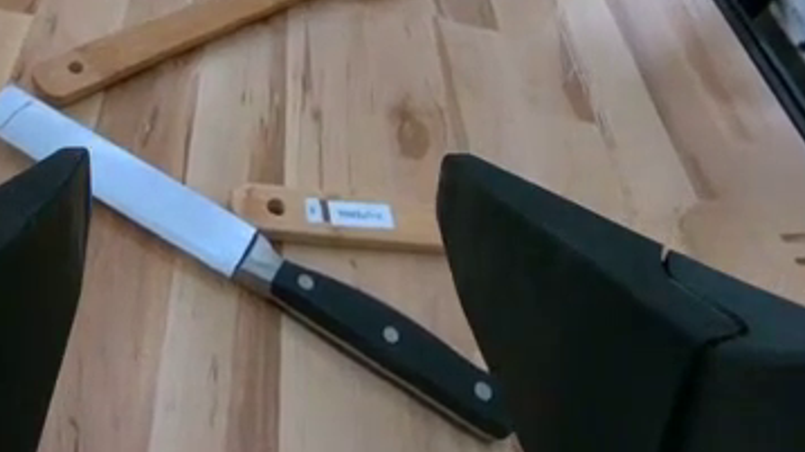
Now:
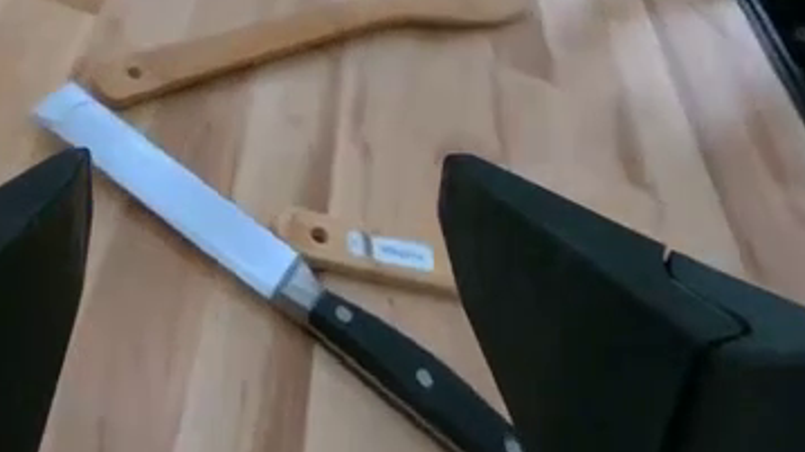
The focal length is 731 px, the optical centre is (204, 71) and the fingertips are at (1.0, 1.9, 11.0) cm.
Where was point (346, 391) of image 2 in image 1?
[316, 355]
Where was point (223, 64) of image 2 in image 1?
[166, 49]
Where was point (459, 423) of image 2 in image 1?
[430, 375]
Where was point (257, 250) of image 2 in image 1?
[217, 232]
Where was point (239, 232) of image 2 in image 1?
[198, 217]
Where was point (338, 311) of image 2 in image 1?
[300, 280]
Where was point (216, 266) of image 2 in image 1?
[177, 251]
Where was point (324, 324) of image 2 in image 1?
[288, 294]
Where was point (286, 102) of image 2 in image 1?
[232, 79]
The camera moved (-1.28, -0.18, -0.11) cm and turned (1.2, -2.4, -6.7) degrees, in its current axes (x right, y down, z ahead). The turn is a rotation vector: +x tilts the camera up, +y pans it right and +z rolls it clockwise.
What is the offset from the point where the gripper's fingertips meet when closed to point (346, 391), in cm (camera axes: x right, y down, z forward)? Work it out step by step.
Match in image 1: (316, 355)
Lens distortion: small
With the camera's turn undone = (316, 355) rotated by (-1.2, 2.4, 6.7) degrees = (313, 388)
Shift in x = 313 − 346 = -33 px
Pixels from centre = 313 − 204 = 109 px
Depth = (focal length × move right − pixels from centre × move ahead) ÷ shift = (731 × (-1.28) − 109 × (-0.11)) ÷ (-33) = (-935.68 − (-11.99)) ÷ (-33) = -923.69 ÷ (-33) = 28.0 cm
Right of the camera ≈ 5.5 cm
Down from the camera ≈ 12.4 cm
Offset = (right, down, depth) − fingertips = (5.5, 12.4, 28.0) − (1.0, 1.9, 11.0) = (4.5, 10.5, 17.0) cm
Would the fingertips close on that exact spot? no
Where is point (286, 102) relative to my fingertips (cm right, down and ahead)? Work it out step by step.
Match in image 1: (232, 79)
Lens distortion: small
With the camera's turn undone = (232, 79) rotated by (-1.2, 2.4, 6.7) degrees = (261, 99)
Shift in x = 261 − 286 = -25 px
Pixels from centre = 261 − 204 = 57 px
Depth = (focal length × move right − pixels from centre × move ahead) ÷ shift = (731 × (-1.28) − 57 × (-0.11)) ÷ (-25) = (-935.68 − (-6.27)) ÷ (-25) = -929.41 ÷ (-25) = 37.2 cm
Right of the camera = (x − centre x) × depth ÷ focal length = (286 − 204) × 37.2 ÷ 731 = 4.2 cm
Down from the camera = (y − centre y) × depth ÷ focal length = (102 − 71) × 37.2 ÷ 731 = 1.6 cm
Offset = (right, down, depth) − fingertips = (4.2, 1.6, 37.2) − (1.0, 1.9, 11.0) = (3.2, -0.3, 26.2) cm
Would the fingertips close on that exact spot? no
